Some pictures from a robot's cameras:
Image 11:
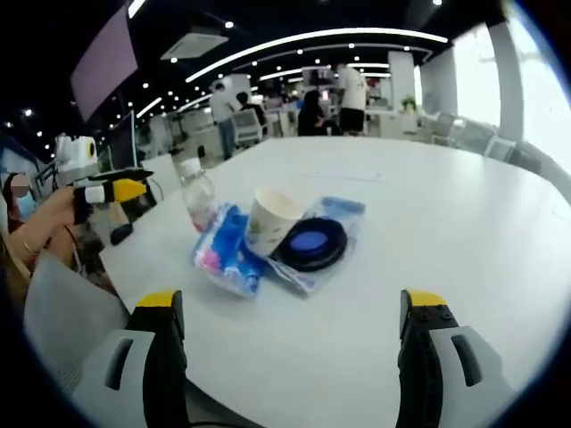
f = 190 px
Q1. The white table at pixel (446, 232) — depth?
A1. Close to 0.27 m.

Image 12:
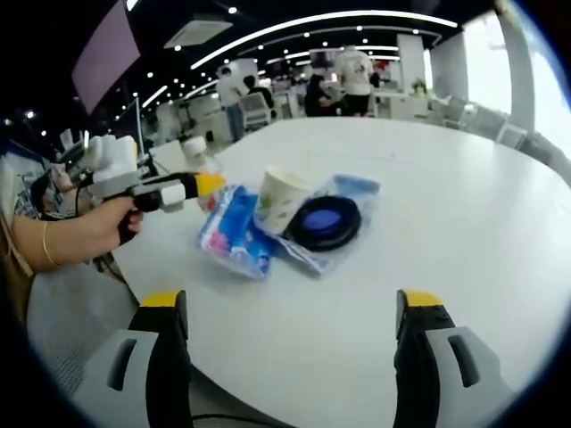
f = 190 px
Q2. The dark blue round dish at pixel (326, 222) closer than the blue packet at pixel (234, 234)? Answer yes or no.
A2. No.

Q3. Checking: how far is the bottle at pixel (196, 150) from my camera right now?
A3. Close to 0.24 m.

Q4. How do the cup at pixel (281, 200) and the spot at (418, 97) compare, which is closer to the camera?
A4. Closer: the cup at pixel (281, 200)

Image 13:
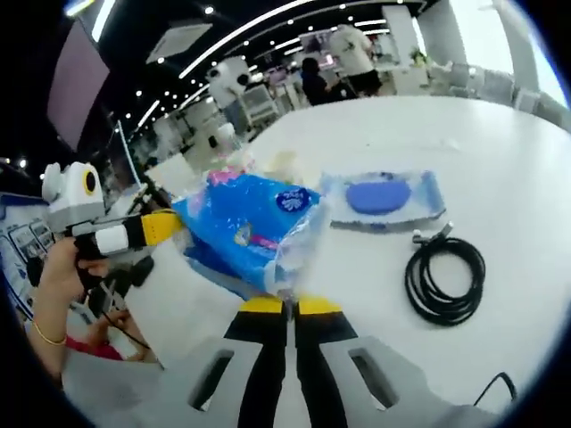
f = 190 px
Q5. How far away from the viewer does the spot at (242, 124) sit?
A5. Looks like 3.11 m.

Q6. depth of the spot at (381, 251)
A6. Close to 0.22 m.

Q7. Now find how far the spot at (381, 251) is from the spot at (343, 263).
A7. Straight line: 0.05 m.

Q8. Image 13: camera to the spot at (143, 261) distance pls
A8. The depth is 0.38 m.

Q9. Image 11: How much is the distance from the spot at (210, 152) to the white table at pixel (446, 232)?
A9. Estimated: 5.19 m.

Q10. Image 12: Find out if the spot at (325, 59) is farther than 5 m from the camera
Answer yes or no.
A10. No.

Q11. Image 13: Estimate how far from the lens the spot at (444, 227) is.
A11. Approximately 0.18 m.

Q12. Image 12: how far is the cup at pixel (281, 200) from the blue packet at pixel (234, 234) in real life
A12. Approximately 0.08 m.

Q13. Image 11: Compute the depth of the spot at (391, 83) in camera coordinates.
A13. Maybe 3.78 m.

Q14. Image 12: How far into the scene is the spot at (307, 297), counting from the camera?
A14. 0.21 m, roughly.

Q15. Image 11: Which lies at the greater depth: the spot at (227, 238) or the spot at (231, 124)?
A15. The spot at (231, 124), it's more distant.

